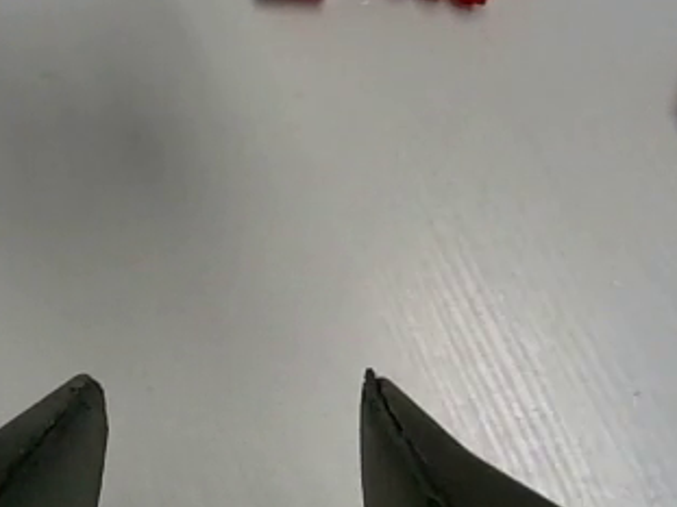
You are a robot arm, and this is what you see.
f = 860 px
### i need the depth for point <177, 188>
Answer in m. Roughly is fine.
0.37

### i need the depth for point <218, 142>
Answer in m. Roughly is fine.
0.38

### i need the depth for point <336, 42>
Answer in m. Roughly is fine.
0.39

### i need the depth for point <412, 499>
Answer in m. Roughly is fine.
0.10

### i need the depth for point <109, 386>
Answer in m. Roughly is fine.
0.34

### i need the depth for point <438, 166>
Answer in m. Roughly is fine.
0.36

